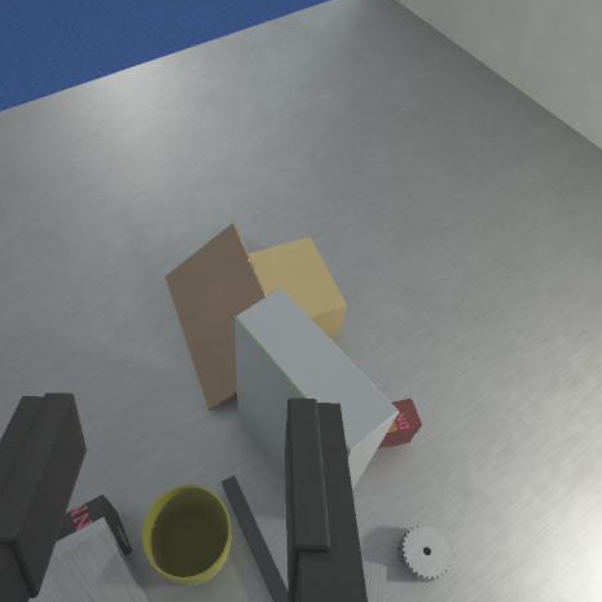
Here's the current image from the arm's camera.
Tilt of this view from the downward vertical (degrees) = 33
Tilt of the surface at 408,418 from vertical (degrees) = 89
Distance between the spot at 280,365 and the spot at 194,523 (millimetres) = 177
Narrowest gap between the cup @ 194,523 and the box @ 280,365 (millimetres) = 53
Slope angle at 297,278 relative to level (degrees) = 0
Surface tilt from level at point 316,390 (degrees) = 0
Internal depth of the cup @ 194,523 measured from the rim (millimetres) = 57
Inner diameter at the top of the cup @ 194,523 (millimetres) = 52
